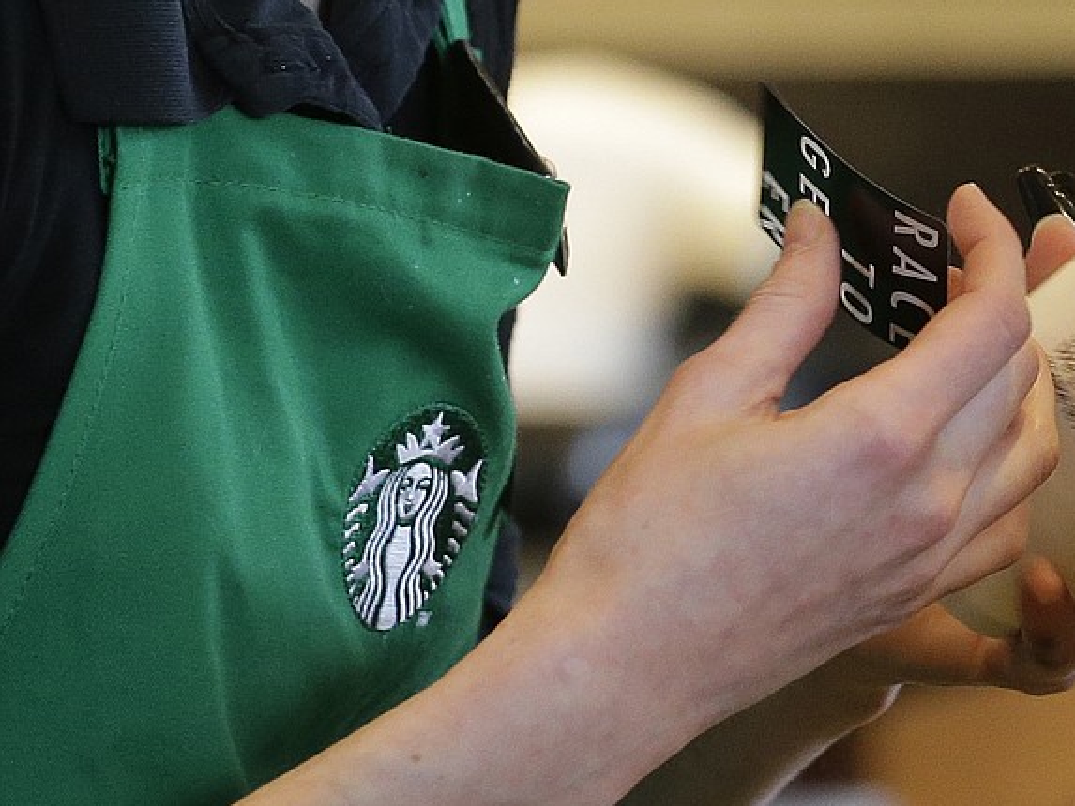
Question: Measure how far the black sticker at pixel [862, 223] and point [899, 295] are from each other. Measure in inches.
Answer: 0.7

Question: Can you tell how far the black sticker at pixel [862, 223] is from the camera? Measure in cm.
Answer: 63.8

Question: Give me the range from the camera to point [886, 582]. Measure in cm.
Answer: 60.4

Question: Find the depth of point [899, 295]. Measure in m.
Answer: 0.645

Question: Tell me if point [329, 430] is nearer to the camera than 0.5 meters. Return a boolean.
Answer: false

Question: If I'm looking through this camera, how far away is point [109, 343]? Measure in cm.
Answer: 61.5

